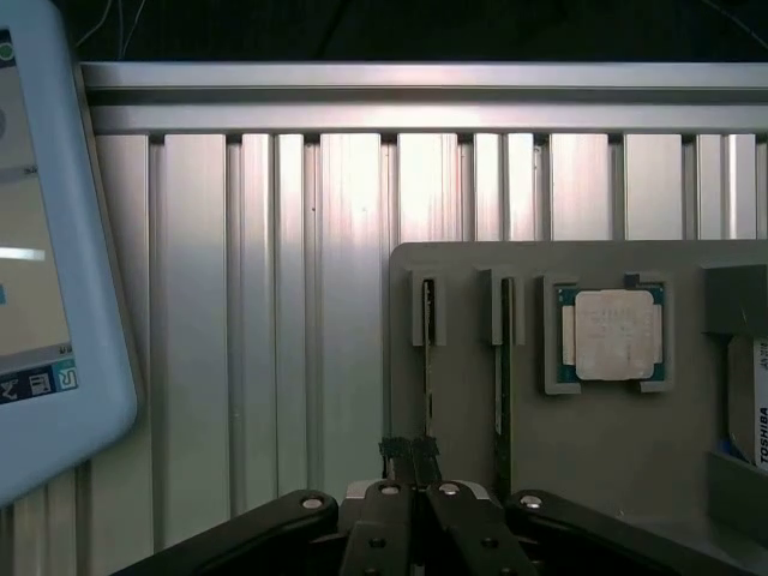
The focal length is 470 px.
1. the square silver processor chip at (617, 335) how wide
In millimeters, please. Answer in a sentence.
From the image, the width of the square silver processor chip at (617, 335) is estimated at 40 millimeters.
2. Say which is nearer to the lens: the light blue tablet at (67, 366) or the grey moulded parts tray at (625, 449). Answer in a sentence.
Between the grey moulded parts tray at (625, 449) and the light blue tablet at (67, 366), the nearer to the camera turns out to be the light blue tablet.
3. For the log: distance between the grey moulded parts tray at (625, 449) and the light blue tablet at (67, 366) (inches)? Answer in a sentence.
The grey moulded parts tray at (625, 449) and the light blue tablet at (67, 366) sit about 10.6 inches from each other.
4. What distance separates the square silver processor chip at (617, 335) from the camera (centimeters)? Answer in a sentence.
Relative to the camera, the square silver processor chip at (617, 335) sits at a depth of 22.5 centimeters.
